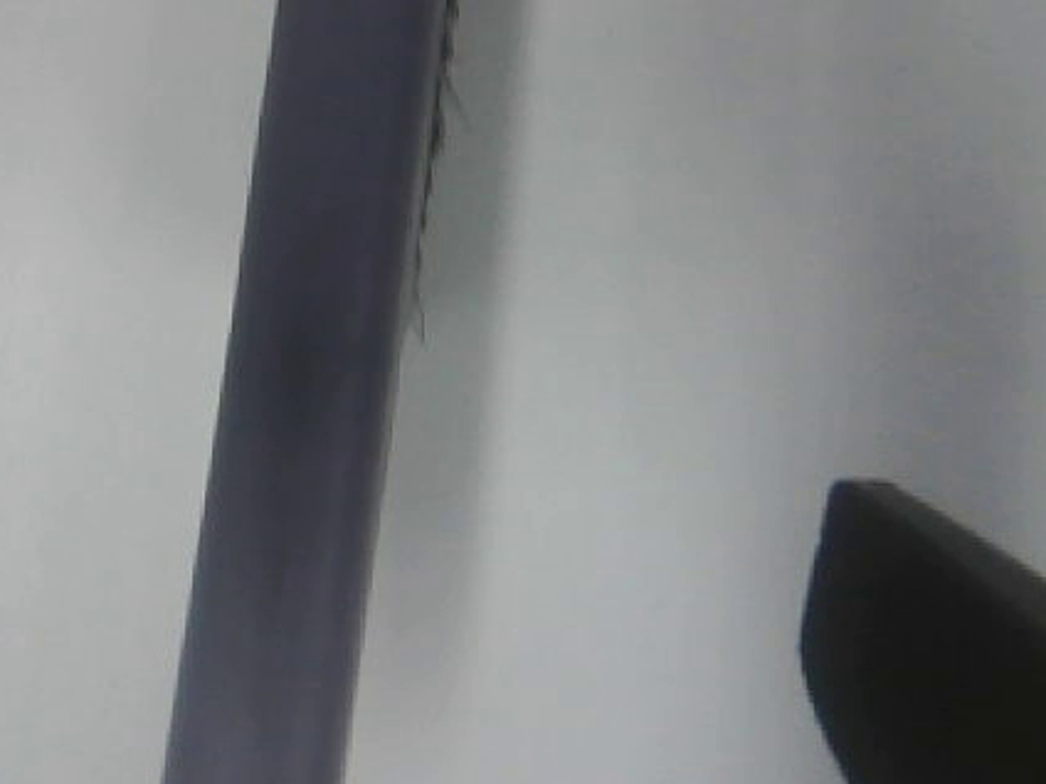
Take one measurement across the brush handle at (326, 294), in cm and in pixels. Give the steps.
Physical size ≈ 2.9 cm
Opposite edges: (237, 282), (401, 305)
Apparent size = √((401 - 237)² + (305 - 282)²) = 166 px
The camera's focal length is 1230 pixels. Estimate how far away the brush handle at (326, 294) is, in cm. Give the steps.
Depth = focal length × physical size / apparent size = 1230 × 2.9 / 166 = 21.5 cm
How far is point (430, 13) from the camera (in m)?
0.217
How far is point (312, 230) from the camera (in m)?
0.208
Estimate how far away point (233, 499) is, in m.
0.203
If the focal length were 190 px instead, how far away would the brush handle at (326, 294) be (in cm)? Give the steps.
Depth = focal length × physical size / apparent size = 190 × 2.9 / 166 = 3.3 cm
